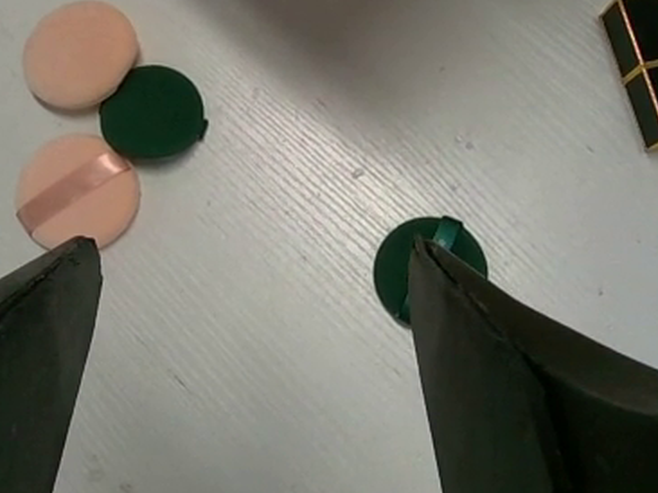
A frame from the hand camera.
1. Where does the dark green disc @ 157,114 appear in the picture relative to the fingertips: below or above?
Above
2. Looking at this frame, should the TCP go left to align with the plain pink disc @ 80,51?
Yep
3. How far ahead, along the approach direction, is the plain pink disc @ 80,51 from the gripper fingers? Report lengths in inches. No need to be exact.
Roughly 7 inches
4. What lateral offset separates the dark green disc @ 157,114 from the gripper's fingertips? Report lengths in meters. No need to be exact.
Left: 0.06 meters
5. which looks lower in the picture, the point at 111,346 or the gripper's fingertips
The point at 111,346
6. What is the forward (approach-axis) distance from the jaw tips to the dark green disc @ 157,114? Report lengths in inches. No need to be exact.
Roughly 6 inches
